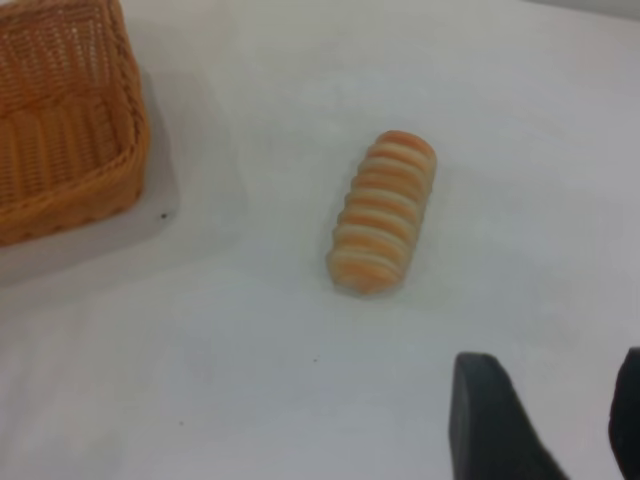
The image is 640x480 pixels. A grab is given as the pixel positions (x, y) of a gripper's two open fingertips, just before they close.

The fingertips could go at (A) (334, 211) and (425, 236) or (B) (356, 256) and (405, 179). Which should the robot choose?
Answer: A

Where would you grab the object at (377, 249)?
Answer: [[332, 202], [432, 230]]

